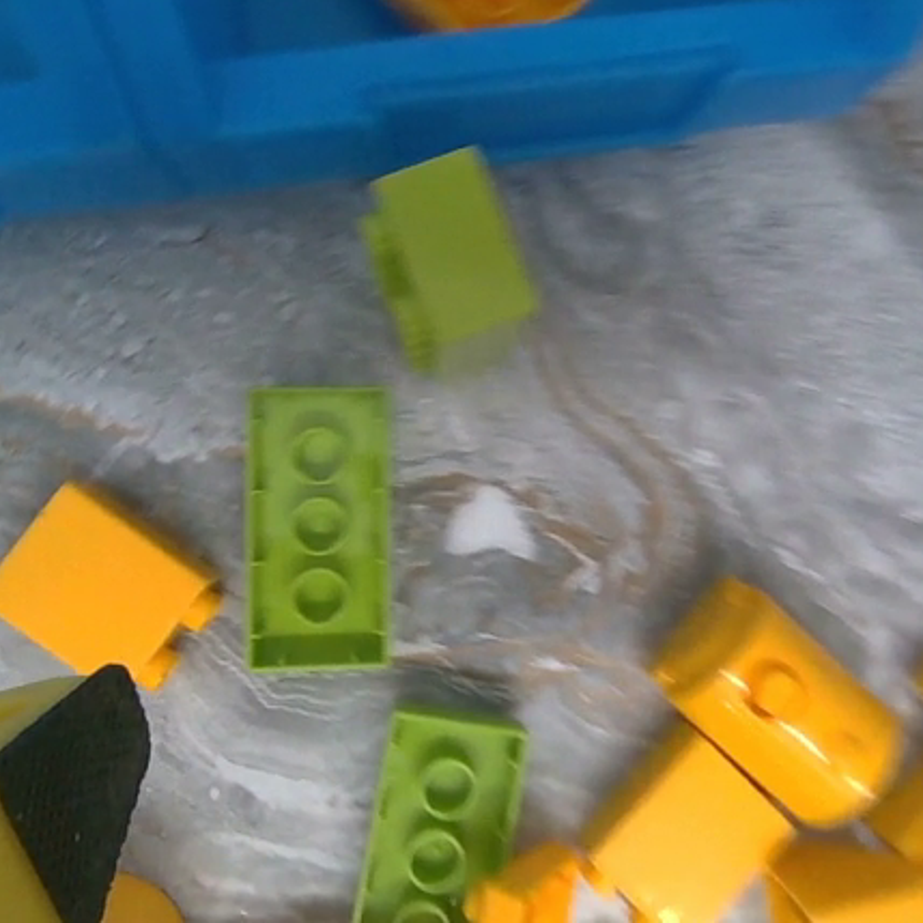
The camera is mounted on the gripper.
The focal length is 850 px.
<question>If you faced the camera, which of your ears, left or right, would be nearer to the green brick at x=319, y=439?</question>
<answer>Right</answer>
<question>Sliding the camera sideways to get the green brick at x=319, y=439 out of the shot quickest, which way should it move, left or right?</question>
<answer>Right</answer>
